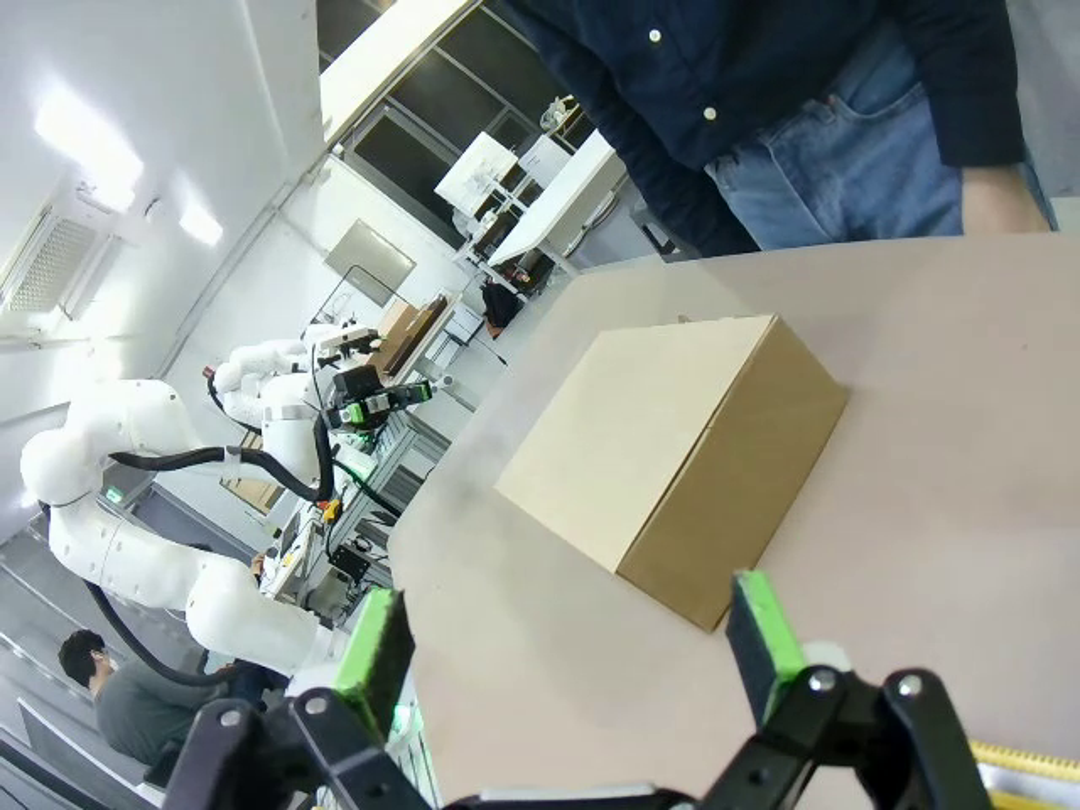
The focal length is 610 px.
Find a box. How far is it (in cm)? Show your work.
Pixel: (669, 456)
Endpoints: (599, 565), (754, 317)
Size in the image = √((754 − 599)² + (565 − 317)²) = 292 px
Actual size ≈ 17.9 cm
Depth = focal length × actual size / size in the image = 610 × 17.9 / 292 = 37.4 cm
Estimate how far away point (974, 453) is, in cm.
26.7
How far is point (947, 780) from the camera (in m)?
0.07
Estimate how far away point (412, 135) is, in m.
5.53
